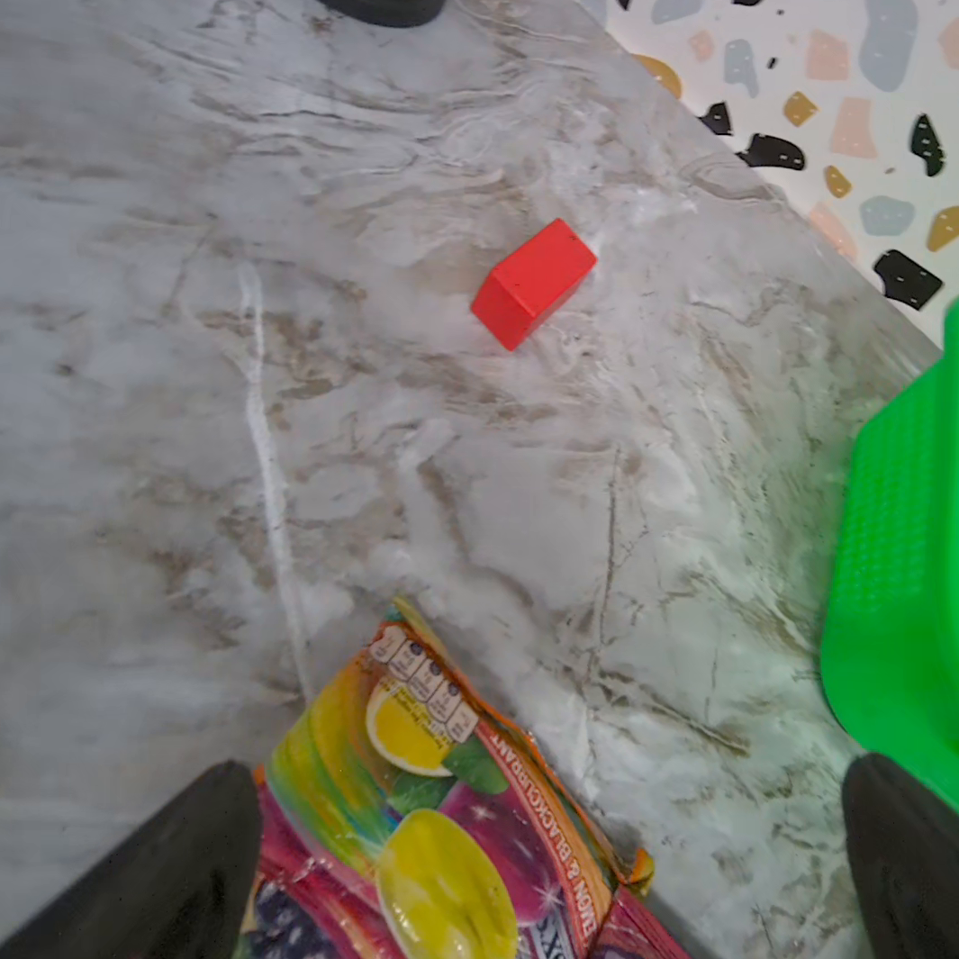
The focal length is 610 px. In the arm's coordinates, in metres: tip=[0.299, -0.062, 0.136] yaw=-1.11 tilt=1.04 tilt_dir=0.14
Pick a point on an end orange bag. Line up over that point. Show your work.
End orange bag: at (426, 865)
Spot straight below the gripper: (385, 792)
Offset right in the image ≈ 0.014 m
Offset up in the image ≈ -0.017 m
Image right, in the arm's axes = (cos(yaw), sin(yaw)) = (cos(-1.11), sin(-1.11)) = (0.445, -0.896)
Image up, in the arm's axes = (-sin(yaw), cos(yaw)) = (0.896, 0.445)
Move = offset right × image right + offset up × image up = 0.014 × (0.445, -0.896) + (-0.017) × (0.896, 0.445) = (-0.009, -0.020) m
Goal = tip + move = (0.299, -0.062) + (-0.009, -0.020) = (0.290, -0.082) m
Length of the move = √((-0.009)² + (-0.020)²) = 0.022 m
Lined up already (within 0.02 m)? 0.022 ≥ 0.02, so no
